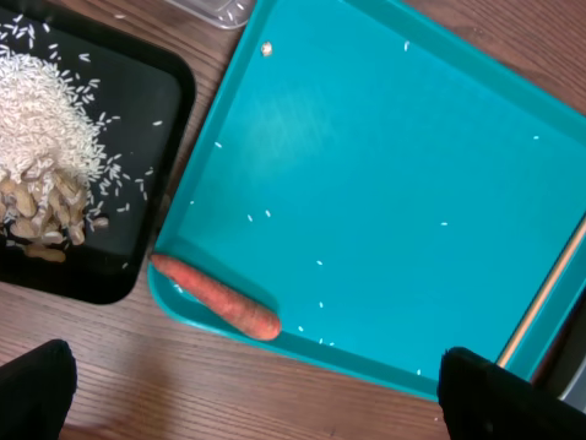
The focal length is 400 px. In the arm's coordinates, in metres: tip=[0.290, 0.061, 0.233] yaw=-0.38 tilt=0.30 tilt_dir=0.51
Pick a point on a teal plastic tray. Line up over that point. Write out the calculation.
Teal plastic tray: pixel (397, 177)
Where the gripper would land: (202, 198)
Error right in the image ≈ 0.169 m
Error up in the image ≈ 0.016 m
Image right, in the arm's axes = (cos(yaw), sin(yaw)) = (cos(-0.38), sin(-0.38)) = (0.929, -0.371)
Image up, in the arm's axes = (-sin(yaw), cos(yaw)) = (0.371, 0.929)
Move = error right · image right + error up · image up = 0.169 · (0.929, -0.371) + 0.016 · (0.371, 0.929) = (0.163, -0.048) m
Target = tip + move = (0.290, 0.061) + (0.163, -0.048) = (0.453, 0.013) m
Length of the move = √(0.163² + (-0.048)²) = 0.170 m
Lined up before moving (within 0.02 m)? 0.170 ≥ 0.02, so no
